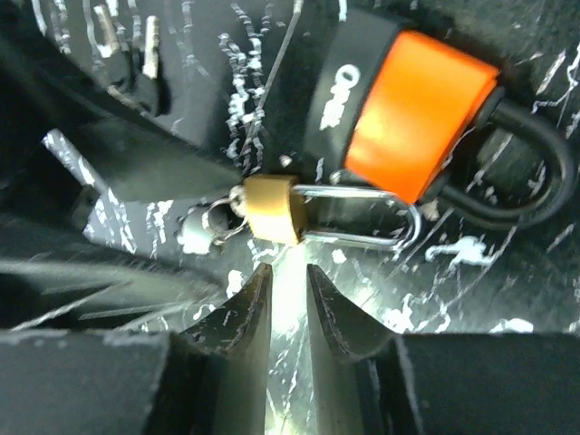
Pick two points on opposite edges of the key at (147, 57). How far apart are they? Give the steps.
Real size ≈ 4.8 cm
Edges: (147, 19), (147, 111)
Apparent size = 111 - 19 = 92 px
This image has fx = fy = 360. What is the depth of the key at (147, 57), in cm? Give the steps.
Depth = focal length · real size / apparent size = 360 · 4.8 / 92 = 18.8 cm
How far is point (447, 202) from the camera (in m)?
0.107
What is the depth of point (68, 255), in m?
0.115
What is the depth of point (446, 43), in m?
0.100
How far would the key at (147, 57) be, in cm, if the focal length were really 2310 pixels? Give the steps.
Depth = focal length · real size / apparent size = 2310 · 4.8 / 92 = 120.5 cm
